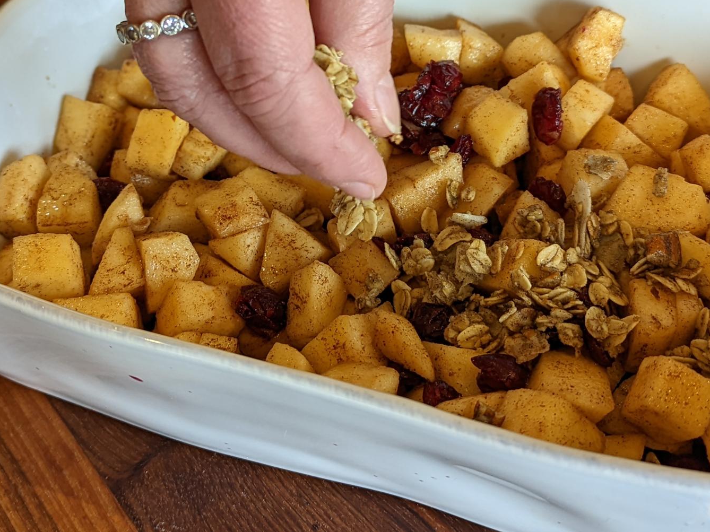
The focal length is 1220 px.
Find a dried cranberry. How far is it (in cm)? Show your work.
Location: (431, 94)
Opposite edges: (409, 120), (455, 63)
Apparent size = sqrt((455 - 409)^2 + (120 - 63)^2) = 73 px
Physical size ≈ 1.7 cm
Depth = focal length * physical size / apparent size = 1220 * 1.7 / 73 = 28.4 cm
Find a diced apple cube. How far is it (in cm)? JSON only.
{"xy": [661, 207], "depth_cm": 26.9}
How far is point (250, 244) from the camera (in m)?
0.273
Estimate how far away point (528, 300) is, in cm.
25.5
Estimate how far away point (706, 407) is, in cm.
23.6
